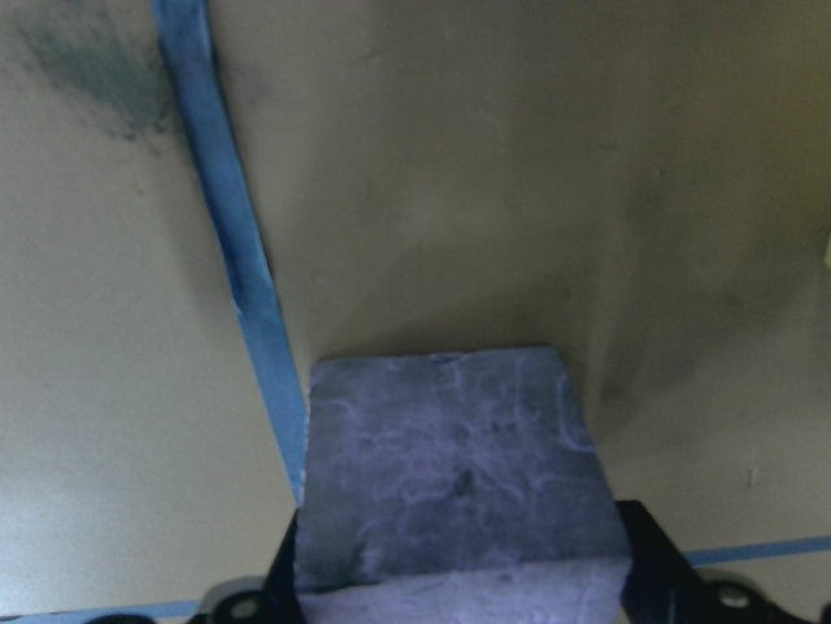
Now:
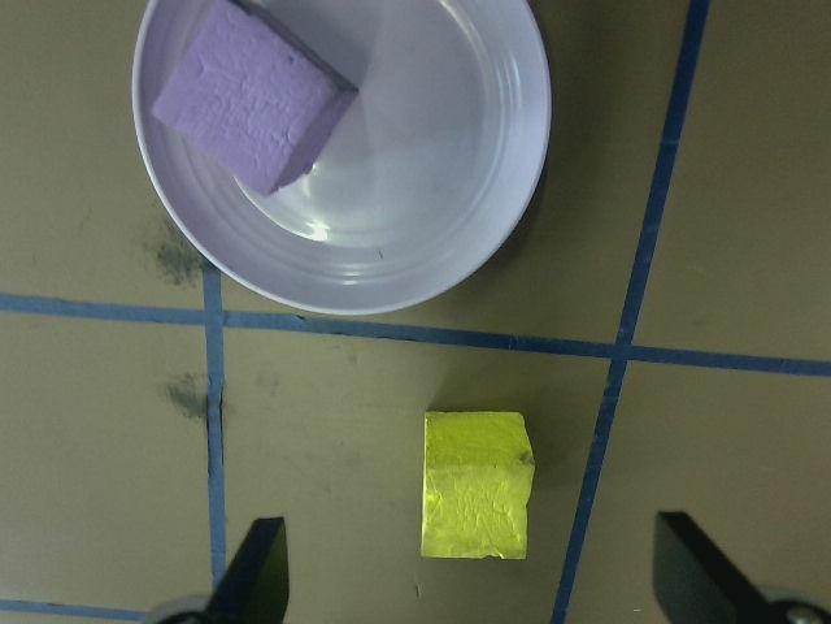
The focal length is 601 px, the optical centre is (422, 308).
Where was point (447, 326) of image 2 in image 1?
out of view
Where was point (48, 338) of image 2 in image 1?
out of view
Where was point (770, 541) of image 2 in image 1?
out of view
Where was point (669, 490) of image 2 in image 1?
out of view
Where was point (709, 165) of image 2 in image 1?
out of view
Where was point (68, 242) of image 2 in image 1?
out of view
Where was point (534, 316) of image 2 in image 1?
out of view
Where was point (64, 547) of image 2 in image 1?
out of view
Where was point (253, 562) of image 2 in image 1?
on the gripper
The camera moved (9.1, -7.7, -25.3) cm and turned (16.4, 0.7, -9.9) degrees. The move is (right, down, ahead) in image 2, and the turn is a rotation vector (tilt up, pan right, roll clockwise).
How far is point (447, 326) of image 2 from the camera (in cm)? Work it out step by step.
In image 1: out of view, so can't triangulate
Estimated depth ≈ 35.2 cm
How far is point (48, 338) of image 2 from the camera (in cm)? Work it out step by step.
In image 1: out of view, so can't triangulate
Estimated depth ≈ 35.5 cm
